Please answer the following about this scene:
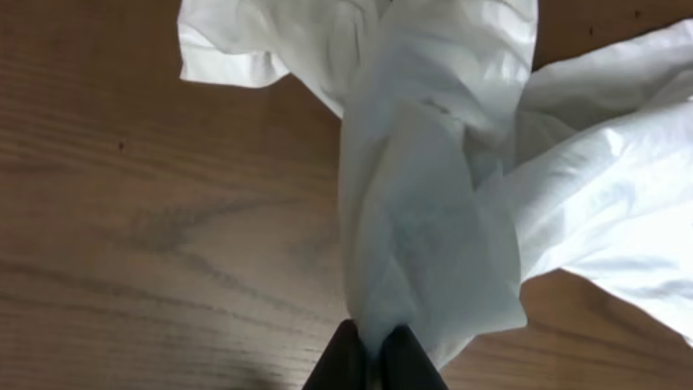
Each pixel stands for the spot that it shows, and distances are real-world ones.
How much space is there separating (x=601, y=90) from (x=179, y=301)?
1.052 feet

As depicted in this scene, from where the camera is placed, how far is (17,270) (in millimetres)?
290

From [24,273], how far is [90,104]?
0.113 meters

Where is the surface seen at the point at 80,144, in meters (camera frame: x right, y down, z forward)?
(-0.167, -0.032, 0.290)

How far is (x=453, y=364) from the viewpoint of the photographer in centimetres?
30.6

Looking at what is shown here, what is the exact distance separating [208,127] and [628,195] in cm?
27.2

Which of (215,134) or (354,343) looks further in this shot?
(215,134)

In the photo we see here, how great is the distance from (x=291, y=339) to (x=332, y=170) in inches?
4.54

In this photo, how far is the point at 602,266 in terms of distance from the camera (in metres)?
0.301

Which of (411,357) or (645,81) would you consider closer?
(411,357)

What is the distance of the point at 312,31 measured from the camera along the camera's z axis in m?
0.263

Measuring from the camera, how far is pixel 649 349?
31.3cm

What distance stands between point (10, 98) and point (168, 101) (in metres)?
0.095

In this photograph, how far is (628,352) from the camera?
31.3 centimetres

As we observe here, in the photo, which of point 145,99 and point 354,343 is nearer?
point 354,343

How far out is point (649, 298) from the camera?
30.3 cm

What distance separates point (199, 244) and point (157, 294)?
4.1 centimetres

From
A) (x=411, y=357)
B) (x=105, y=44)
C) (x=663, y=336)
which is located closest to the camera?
(x=411, y=357)

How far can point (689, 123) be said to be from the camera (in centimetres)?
26.7

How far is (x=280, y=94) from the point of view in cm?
29.5

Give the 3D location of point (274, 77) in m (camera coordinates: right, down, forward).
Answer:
(-0.046, -0.076, 0.293)

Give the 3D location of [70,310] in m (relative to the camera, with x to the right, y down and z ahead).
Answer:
(-0.173, 0.073, 0.292)

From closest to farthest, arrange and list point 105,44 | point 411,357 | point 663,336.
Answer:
point 411,357 < point 105,44 < point 663,336
